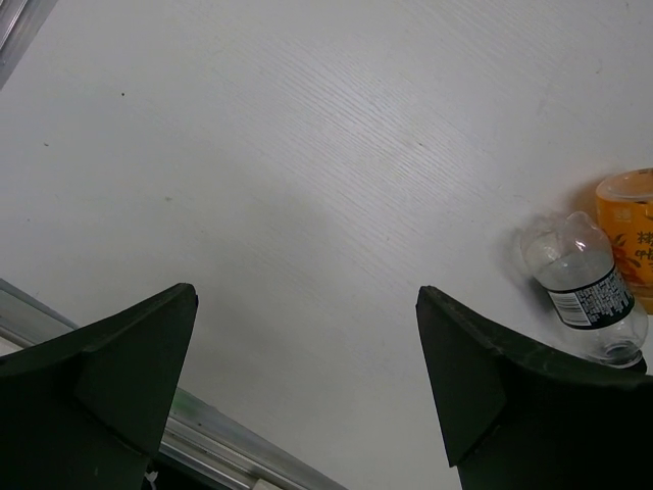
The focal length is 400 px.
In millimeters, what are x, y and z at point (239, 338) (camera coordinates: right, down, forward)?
(-69, 78, 350)

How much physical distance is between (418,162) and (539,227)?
0.407 ft

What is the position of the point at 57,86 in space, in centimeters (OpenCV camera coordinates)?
(-21.0, -13.1, 31.9)

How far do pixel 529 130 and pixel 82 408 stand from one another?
37.8 centimetres

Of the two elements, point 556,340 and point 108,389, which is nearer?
point 108,389

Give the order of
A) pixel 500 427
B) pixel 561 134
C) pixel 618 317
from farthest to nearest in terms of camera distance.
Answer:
1. pixel 561 134
2. pixel 618 317
3. pixel 500 427

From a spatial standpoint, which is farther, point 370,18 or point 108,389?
point 370,18

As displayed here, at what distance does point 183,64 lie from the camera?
0.32 m

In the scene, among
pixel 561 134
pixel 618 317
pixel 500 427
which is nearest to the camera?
pixel 500 427

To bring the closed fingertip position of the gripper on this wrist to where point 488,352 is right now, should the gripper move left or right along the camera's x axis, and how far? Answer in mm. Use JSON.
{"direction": "right", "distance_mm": 42}

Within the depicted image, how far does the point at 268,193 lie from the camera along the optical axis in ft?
1.11

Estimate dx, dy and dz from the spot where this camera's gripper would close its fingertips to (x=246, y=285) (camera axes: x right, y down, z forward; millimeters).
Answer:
(-57, 15, 196)

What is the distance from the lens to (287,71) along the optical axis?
0.33 meters

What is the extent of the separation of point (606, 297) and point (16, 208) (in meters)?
0.48

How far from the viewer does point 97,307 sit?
34.0 cm

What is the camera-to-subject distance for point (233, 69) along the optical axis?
1.068ft

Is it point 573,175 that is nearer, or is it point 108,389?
point 108,389

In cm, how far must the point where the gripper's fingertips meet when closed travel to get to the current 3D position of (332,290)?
20.3

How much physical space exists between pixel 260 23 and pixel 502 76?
0.683 feet

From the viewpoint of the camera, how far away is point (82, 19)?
0.31 meters

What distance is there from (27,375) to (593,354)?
0.39 m

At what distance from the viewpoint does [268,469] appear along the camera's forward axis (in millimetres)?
365

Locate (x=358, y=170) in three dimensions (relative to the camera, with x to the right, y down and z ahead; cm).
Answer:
(3.4, -6.6, 34.1)

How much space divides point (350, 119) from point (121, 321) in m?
0.28

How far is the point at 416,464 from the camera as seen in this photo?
1.224 ft

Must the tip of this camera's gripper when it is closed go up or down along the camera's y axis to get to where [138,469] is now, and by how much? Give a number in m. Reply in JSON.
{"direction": "down", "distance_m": 0.042}

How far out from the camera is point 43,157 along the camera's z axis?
32.4 centimetres
